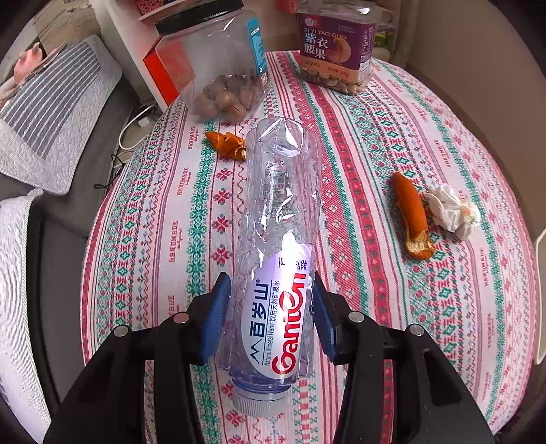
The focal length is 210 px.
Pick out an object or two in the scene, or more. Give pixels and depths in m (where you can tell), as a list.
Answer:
- orange peel strip (412,215): 0.147 m
- crumpled clear plastic bottle (279,219)
- crumpled white tissue (450,208)
- smaller orange peel (226,144): 0.211 m
- grey sofa (52,113)

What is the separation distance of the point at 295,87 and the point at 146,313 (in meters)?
0.328

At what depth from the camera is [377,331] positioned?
0.211ft

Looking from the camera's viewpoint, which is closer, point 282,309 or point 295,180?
point 282,309

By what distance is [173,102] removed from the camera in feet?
0.960

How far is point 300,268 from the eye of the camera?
9.5 centimetres

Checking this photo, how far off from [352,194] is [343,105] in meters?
0.135

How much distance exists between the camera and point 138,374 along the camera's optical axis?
5.2 cm

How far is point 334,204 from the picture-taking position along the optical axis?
179 mm

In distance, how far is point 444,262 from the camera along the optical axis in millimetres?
141

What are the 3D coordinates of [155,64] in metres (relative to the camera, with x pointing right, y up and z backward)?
(-0.389, 0.554, -0.477)

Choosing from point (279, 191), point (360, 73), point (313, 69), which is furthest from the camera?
point (313, 69)

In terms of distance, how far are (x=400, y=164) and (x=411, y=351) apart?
19.8cm

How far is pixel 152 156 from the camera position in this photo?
0.253m

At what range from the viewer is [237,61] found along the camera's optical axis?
0.173 meters

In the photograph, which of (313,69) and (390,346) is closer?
(390,346)

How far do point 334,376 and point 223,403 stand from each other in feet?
0.306

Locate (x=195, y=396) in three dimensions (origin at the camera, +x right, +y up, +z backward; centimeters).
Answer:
(-6.3, -14.6, -12.9)
